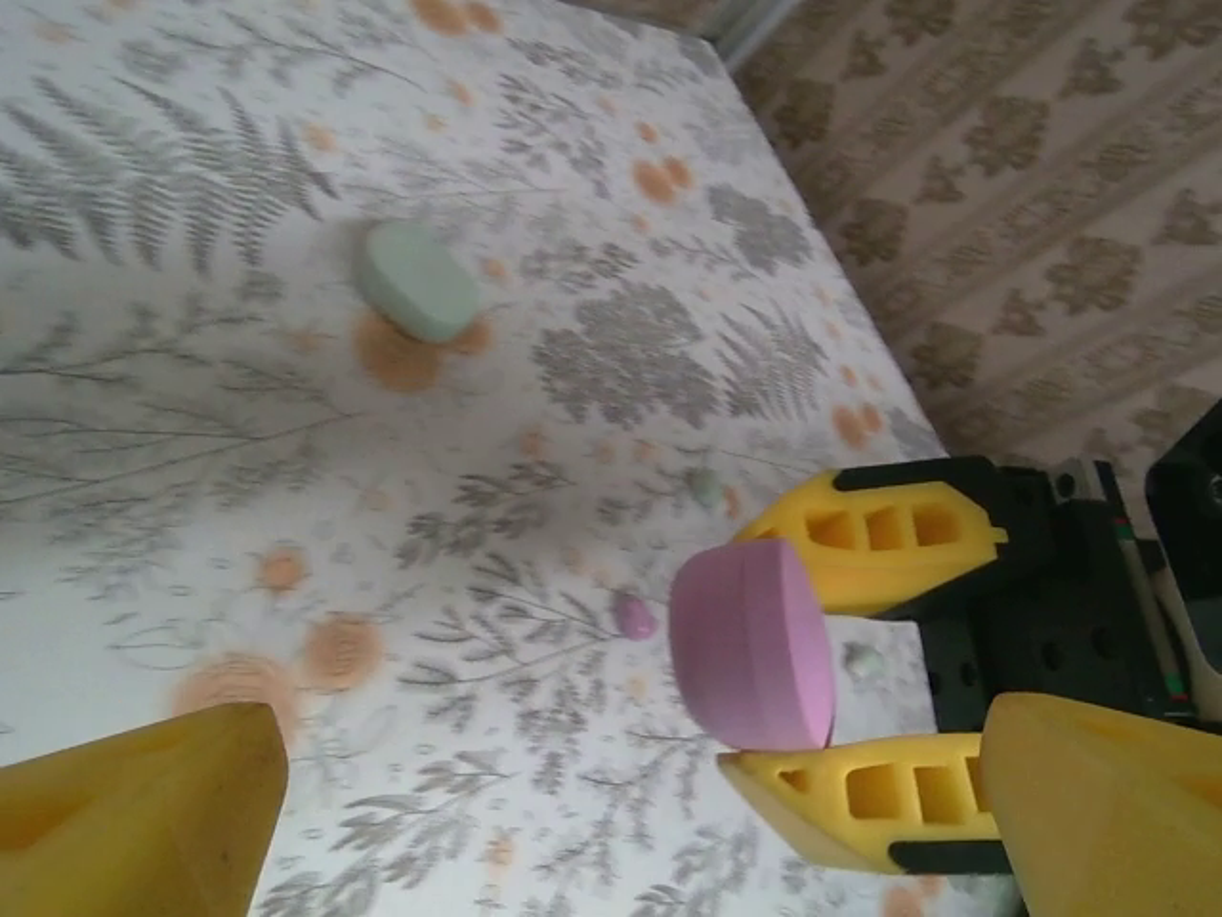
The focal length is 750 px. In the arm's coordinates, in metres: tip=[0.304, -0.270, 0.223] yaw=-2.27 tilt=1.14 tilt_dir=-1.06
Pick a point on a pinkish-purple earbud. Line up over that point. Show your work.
Pinkish-purple earbud: at (634, 616)
Going straight down, the gripper lands at: (235, 853)
Error right in the image ≈ 0.154 m
Error up in the image ≈ 0.109 m
Image right, in the arm's axes = (cos(yaw), sin(yaw)) = (cos(-2.27), sin(-2.27)) = (-0.644, -0.765)
Image up, in the arm's axes = (-sin(yaw), cos(yaw)) = (0.765, -0.644)
Move = error right × image right + error up × image up = 0.154 × (-0.644, -0.765) + 0.109 × (0.765, -0.644) = (-0.016, -0.188) m
New position = tip + move = (0.304, -0.270) + (-0.016, -0.188) = (0.288, -0.458) m
Length of the move = √((-0.016)² + (-0.188)²) = 0.189 m
Lined up to begin with (within 0.02 m)? 0.189 ≥ 0.02, so no
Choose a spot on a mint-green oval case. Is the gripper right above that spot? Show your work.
Mint-green oval case: at (417, 281)
Going straight down, the gripper lands at: (235, 853)
Error right in the image ≈ 0.013 m
Error up in the image ≈ 0.232 m
Image right, in the arm's axes = (cos(yaw), sin(yaw)) = (cos(-2.27), sin(-2.27)) = (-0.644, -0.765)
Image up, in the arm's axes = (-sin(yaw), cos(yaw)) = (0.765, -0.644)
Move = error right × image right + error up × image up = 0.013 × (-0.644, -0.765) + 0.232 × (0.765, -0.644) = (0.169, -0.159) m
New position = tip + move = (0.304, -0.270) + (0.169, -0.159) = (0.473, -0.429) m
Length of the move = √(0.169² + (-0.159)²) = 0.232 m
Lined up (within 0.02 m)? 0.232 ≥ 0.02, so no
